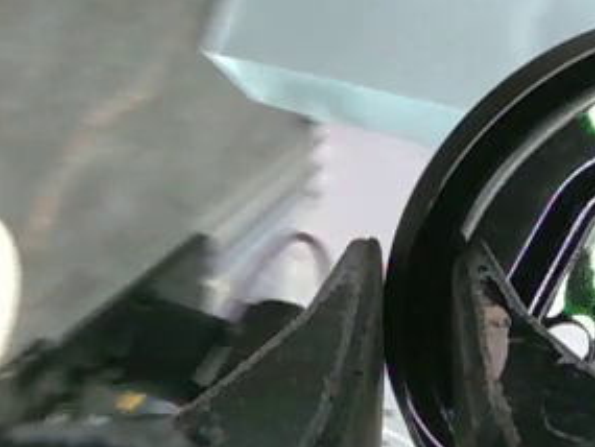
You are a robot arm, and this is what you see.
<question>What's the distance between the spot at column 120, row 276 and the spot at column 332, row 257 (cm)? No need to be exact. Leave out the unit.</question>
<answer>35</answer>
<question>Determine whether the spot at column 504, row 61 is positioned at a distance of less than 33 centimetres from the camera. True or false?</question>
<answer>false</answer>
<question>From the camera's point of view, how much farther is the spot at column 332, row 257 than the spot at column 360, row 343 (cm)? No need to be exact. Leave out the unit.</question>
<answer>84</answer>
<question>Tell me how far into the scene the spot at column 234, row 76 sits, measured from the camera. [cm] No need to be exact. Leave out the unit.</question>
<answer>68</answer>
